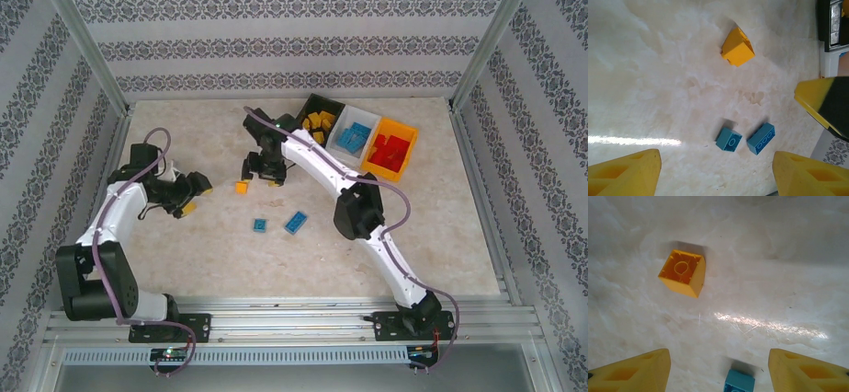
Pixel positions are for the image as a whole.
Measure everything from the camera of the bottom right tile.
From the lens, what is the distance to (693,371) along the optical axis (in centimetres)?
22.5

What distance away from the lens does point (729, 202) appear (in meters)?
0.126

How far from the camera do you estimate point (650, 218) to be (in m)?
0.155

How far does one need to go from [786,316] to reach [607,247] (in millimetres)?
214

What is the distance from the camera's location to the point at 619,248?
183 mm

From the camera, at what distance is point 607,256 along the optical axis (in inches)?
7.64

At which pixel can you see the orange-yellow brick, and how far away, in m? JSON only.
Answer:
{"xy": [682, 273], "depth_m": 0.141}

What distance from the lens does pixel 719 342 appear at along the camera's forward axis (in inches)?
7.39

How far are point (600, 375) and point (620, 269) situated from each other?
0.539ft

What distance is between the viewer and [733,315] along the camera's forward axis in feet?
0.546

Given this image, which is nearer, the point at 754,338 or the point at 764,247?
the point at 764,247

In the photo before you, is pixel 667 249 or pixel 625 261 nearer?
pixel 667 249

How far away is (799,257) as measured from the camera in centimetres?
12.5

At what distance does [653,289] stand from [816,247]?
16.8cm

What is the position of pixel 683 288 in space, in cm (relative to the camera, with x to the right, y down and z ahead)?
(-3.1, -0.7, 14.1)

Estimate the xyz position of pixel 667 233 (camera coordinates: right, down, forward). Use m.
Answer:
(-0.049, -0.060, 0.155)

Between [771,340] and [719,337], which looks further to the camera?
[719,337]

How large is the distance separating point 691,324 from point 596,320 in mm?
180
